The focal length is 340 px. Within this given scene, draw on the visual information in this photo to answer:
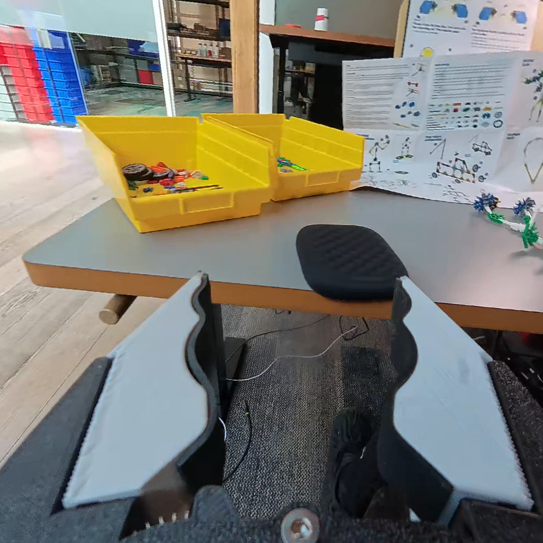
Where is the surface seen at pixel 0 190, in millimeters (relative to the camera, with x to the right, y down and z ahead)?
(-1796, -507, 2613)

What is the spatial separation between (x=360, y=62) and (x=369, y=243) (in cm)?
52.8

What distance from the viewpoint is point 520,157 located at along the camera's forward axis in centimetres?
79.2

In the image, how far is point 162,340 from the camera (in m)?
0.099

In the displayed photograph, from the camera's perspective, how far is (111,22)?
400.7 cm

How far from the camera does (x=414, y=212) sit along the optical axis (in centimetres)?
63.2

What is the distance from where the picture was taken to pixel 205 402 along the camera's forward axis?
7.6 cm

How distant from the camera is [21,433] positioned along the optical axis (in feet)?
3.153

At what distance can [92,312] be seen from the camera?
143.9 centimetres

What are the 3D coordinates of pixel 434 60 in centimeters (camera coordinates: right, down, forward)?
(35.6, -44.0, 75.7)

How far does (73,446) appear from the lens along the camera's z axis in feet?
0.226

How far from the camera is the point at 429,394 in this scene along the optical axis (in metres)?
0.073

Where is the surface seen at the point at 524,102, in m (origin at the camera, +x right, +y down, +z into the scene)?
(0.576, -0.371, 0.762)
